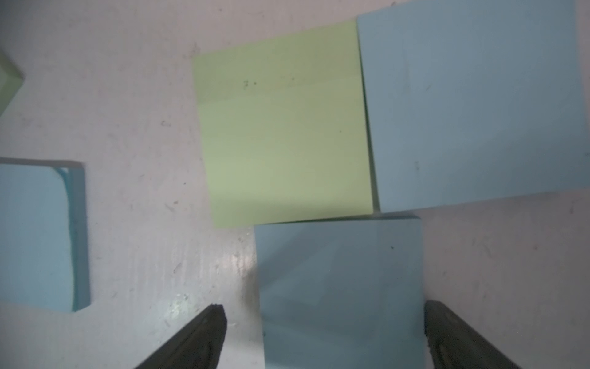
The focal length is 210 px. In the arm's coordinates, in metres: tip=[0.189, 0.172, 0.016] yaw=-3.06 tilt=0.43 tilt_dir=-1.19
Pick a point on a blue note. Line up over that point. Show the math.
Blue note: at (341, 271)
Going straight down, the gripper lands at: (315, 309)
Gap right in the image ~ 0.010 m
Gap up in the image ~ 0.017 m
Image right, in the arm's axes = (cos(yaw), sin(yaw)) = (cos(-3.06), sin(-3.06)) = (-0.997, -0.082)
Image up, in the arm's axes = (-sin(yaw), cos(yaw)) = (0.082, -0.997)
Move = gap right * image right + gap up * image up = 0.010 * (-0.997, -0.082) + 0.017 * (0.082, -0.997) = (-0.009, -0.018) m
New position = tip + move = (0.189, 0.172) + (-0.009, -0.018) = (0.180, 0.154) m
Length of the move = sqrt((-0.009)**2 + (-0.018)**2) = 0.02012 m
Lined up already (within 0.02 m)? 0.02012 >= 0.02, so no
